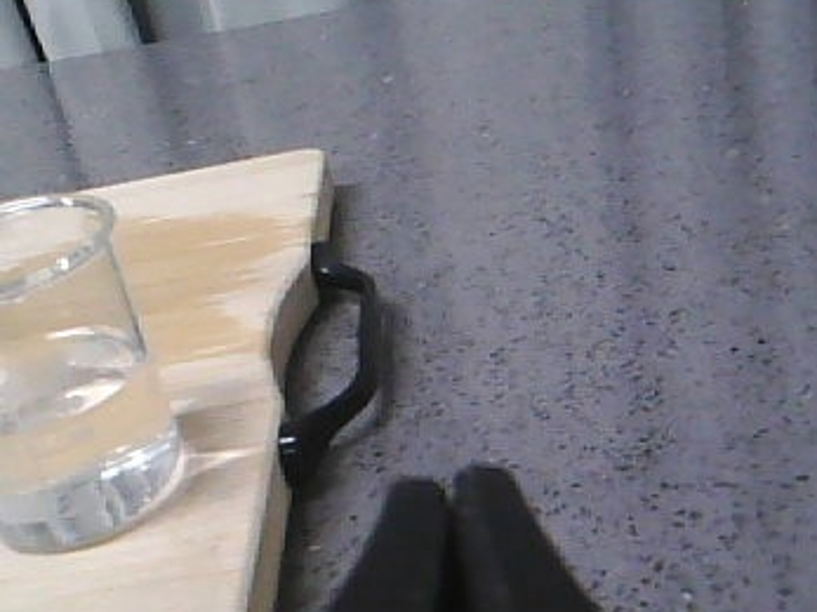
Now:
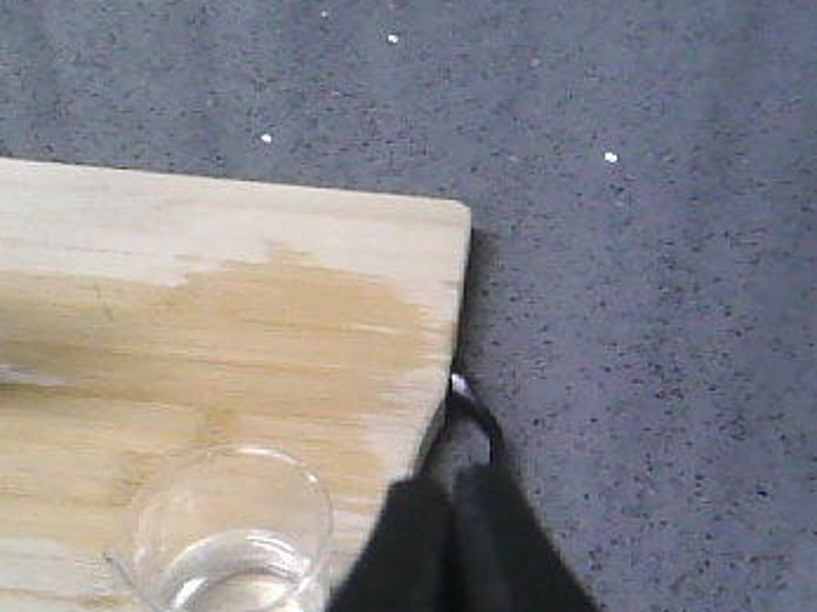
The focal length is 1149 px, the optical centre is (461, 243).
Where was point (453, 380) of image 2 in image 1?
[320, 262]
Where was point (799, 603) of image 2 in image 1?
[730, 329]
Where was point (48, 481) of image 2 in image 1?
out of view
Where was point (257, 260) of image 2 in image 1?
hidden
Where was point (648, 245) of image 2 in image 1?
[519, 152]
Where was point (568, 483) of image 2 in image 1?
[460, 314]
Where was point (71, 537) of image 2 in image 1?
out of view
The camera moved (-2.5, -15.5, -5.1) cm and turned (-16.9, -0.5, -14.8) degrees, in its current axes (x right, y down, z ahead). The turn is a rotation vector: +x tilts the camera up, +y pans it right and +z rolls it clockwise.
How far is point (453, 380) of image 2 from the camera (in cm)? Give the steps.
Match in image 1: (320, 262)
Lens distortion: small
Corrected for the turn = (320, 262) rotated by (16.9, 0.5, 14.8) degrees = (369, -119)
Shift in y = -119 - 380 = -499 px
Pixels from centre = -119 - 243 = -362 px
Depth = (focal length · move down - pixels from centre · move ahead) / shift = (1149 · (-15.5) - (-362) · (-5.1)) / (-499) = (-17809.5 - 1846.2) / (-499) = -19655.7 / (-499) = 39.4 cm
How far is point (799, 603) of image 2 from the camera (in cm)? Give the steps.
Match in image 1: (730, 329)
Lens distortion: small
Corrected for the turn = (730, 329) rotated by (16.9, 0.5, 14.8) degrees = (757, 59)
Shift in y = 59 - 603 = -544 px
Pixels from centre = 59 - 243 = -184 px
Depth = (focal length · move down - pixels from centre · move ahead) / shift = (1149 · (-15.5) - (-184) · (-5.1)) / (-544) = (-17809.5 - 938.4) / (-544) = -18747.9 / (-544) = 34.5 cm
